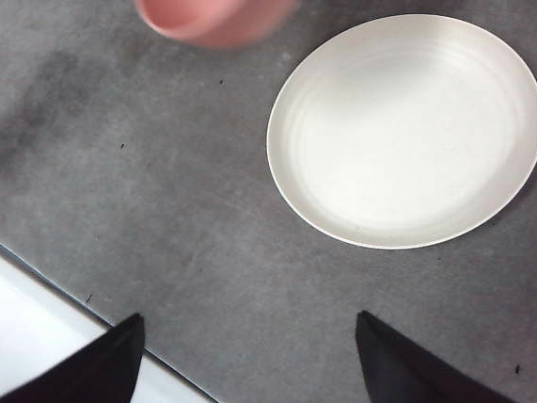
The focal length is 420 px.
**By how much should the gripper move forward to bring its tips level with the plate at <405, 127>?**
Approximately 25.4 cm.

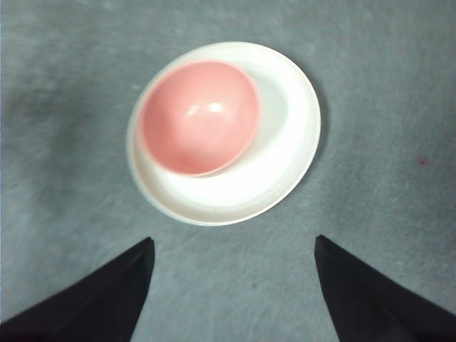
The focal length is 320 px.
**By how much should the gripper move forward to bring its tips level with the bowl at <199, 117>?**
Approximately 26.7 cm.

